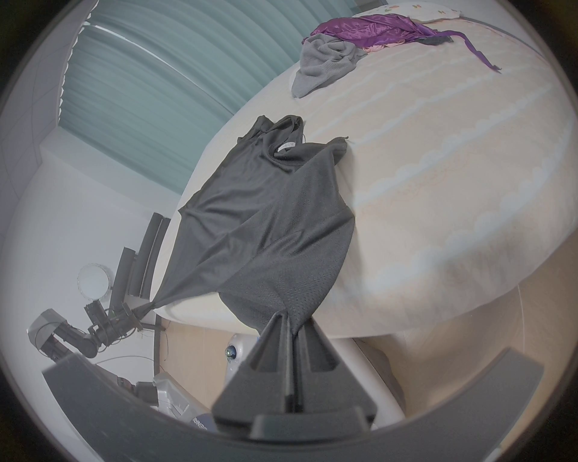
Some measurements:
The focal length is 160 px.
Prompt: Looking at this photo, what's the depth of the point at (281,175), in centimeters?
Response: 23.0 cm

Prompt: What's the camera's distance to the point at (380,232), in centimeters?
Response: 11.7 cm

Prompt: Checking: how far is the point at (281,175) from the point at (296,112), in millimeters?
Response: 199 mm

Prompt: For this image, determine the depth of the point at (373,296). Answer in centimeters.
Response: 10.6 cm

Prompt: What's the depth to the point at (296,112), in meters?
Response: 0.301 m

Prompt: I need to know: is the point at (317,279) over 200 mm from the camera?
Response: no

